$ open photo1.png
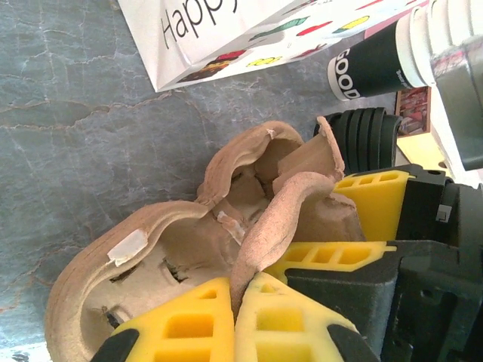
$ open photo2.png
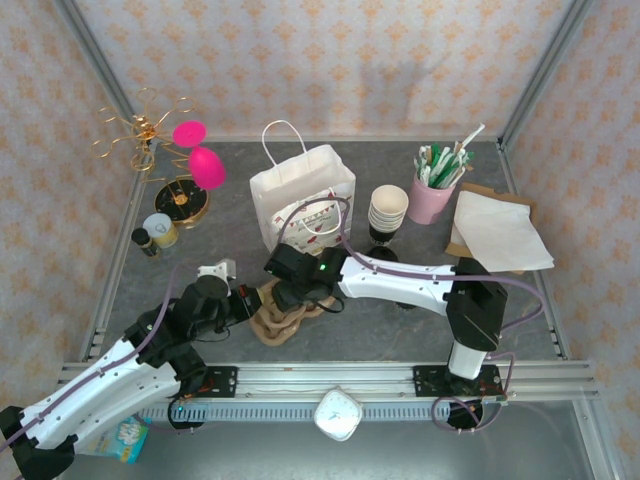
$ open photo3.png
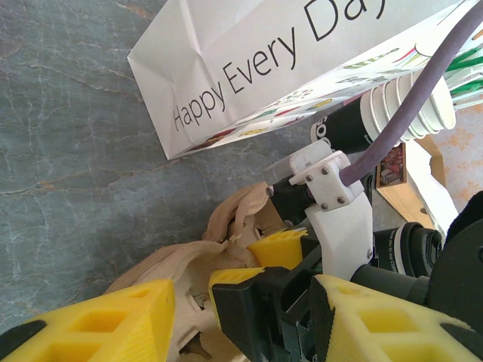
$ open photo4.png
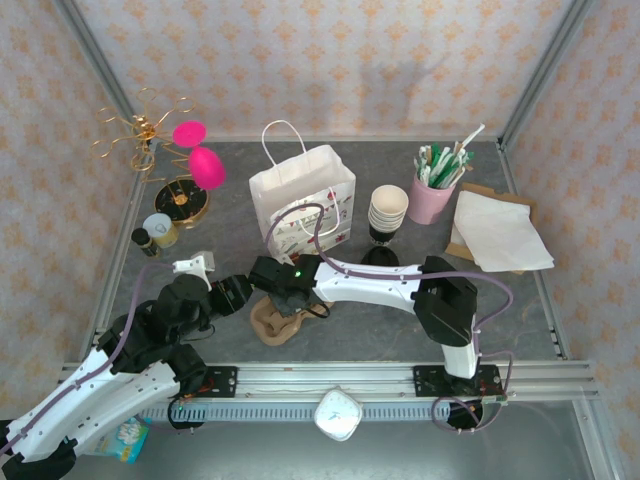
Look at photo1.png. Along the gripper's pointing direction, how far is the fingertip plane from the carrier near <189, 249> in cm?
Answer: The carrier near <189, 249> is 7.5 centimetres ahead.
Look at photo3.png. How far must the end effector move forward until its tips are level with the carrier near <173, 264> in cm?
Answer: Roughly 8.4 centimetres ahead of the tips.
